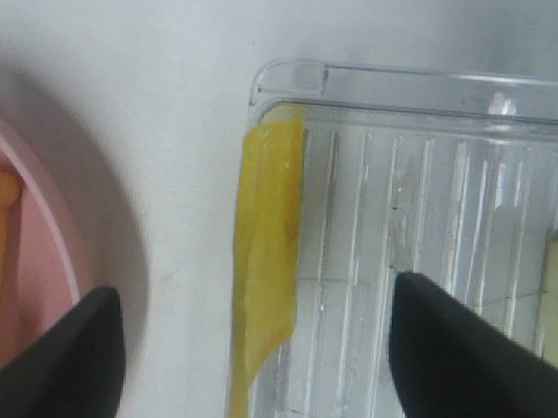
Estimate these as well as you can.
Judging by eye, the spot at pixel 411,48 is 8.1 inches from the camera.
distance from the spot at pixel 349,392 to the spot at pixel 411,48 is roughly 5.1 inches
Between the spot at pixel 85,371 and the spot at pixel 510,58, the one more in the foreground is the spot at pixel 85,371.
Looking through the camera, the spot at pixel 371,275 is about 8.6 inches away.
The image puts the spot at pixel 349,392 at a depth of 8.9 inches.
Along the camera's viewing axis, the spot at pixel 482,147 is 8.3 inches out.
